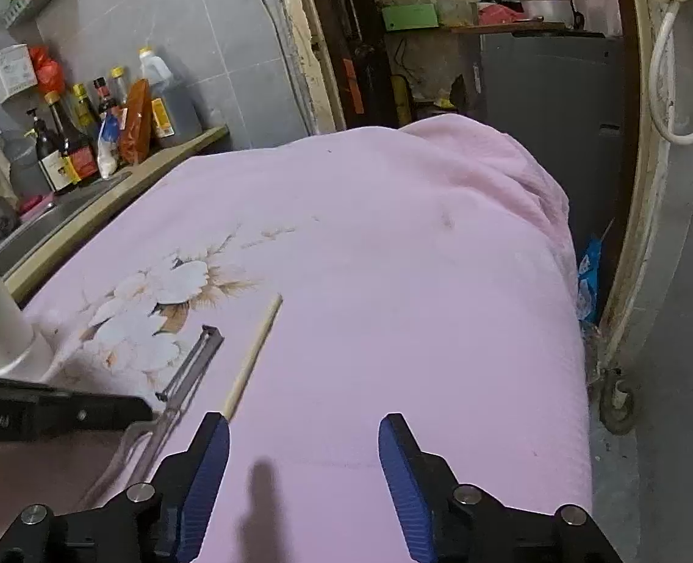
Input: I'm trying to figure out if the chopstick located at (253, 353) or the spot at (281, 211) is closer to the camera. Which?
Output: Pretty sure it's the chopstick located at (253, 353).
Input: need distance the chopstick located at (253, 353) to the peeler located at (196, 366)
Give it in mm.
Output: My estimate is 36 mm.
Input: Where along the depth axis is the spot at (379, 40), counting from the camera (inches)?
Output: About 53.5 in.
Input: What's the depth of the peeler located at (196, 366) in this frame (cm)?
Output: It's roughly 18.9 cm from the lens.
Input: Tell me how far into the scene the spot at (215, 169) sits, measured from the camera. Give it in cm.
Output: Somewhere near 45.1 cm.
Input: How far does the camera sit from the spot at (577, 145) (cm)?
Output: Maybe 90.6 cm.
